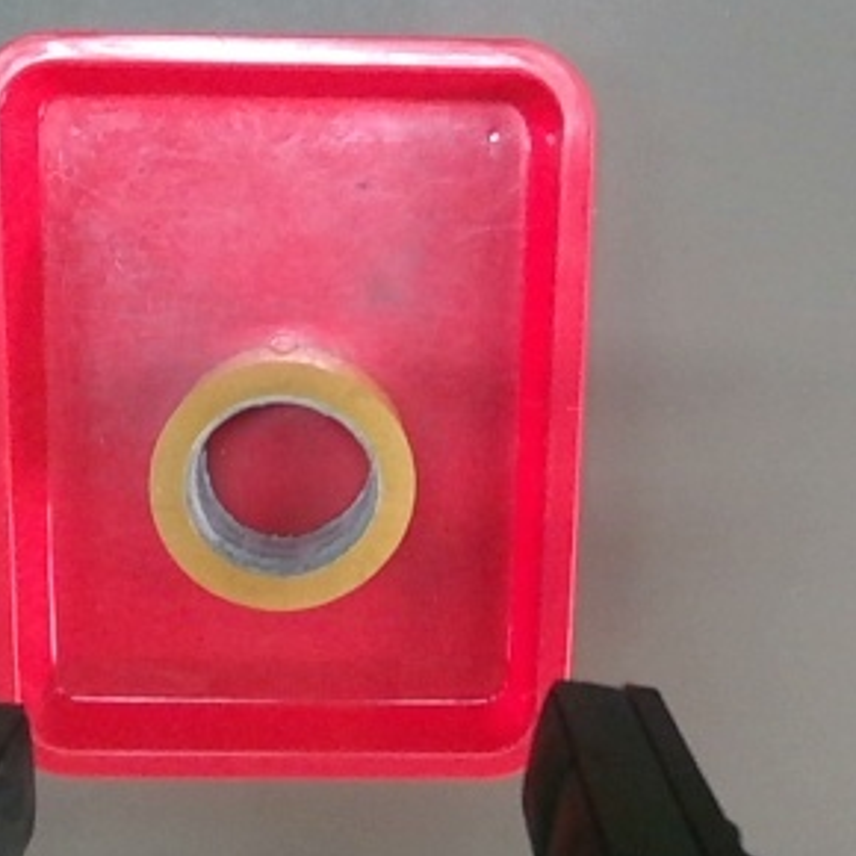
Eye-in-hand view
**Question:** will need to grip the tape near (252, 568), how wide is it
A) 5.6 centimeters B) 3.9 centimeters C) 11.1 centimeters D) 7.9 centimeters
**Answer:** C

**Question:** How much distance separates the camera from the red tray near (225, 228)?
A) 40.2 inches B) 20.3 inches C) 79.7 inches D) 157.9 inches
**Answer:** B

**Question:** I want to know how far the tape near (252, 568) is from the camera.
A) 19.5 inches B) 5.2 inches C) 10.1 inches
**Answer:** A

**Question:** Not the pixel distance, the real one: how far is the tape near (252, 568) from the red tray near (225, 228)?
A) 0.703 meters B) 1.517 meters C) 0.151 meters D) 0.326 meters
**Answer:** C

